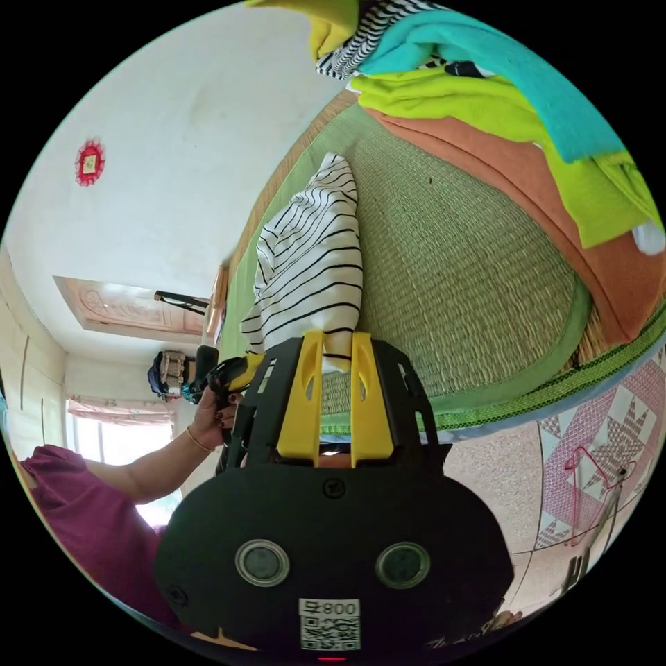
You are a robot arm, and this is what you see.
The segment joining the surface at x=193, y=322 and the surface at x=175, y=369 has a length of 0.94 meters.
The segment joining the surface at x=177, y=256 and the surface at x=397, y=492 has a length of 1.76 meters.
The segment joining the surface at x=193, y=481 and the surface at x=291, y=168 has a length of 4.56 meters.
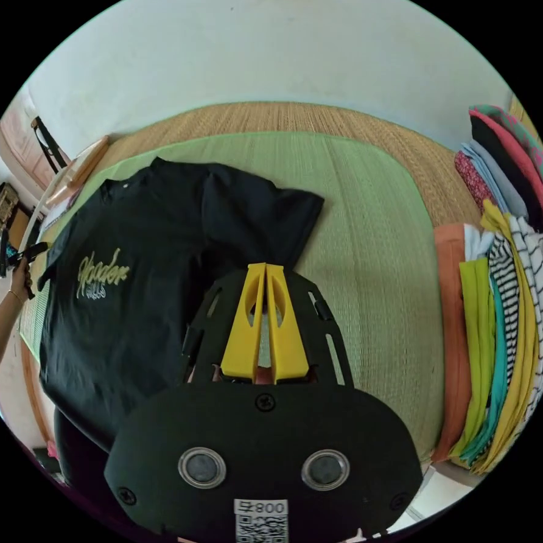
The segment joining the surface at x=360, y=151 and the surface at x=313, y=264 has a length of 0.38 meters.
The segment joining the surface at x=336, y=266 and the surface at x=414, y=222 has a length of 0.24 meters.
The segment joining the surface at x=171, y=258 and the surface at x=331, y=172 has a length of 0.38 meters.
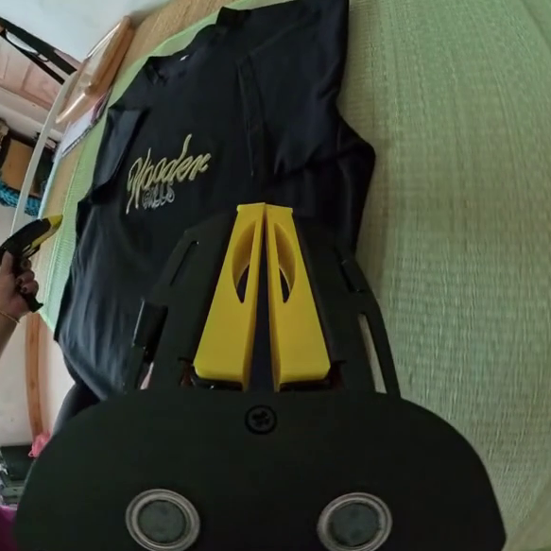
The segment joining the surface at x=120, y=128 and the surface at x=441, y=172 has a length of 0.66 meters.
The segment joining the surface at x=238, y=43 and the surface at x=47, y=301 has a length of 0.86 meters.
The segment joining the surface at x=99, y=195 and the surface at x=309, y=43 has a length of 0.53 meters.
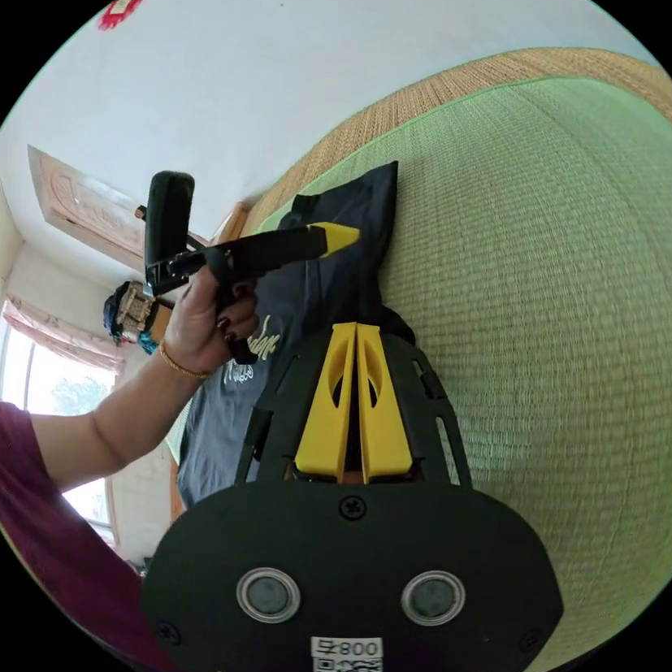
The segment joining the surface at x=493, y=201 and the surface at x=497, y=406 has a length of 0.18 meters.
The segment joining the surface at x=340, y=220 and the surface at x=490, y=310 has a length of 0.26 meters.
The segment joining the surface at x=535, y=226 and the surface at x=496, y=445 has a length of 0.17 meters.
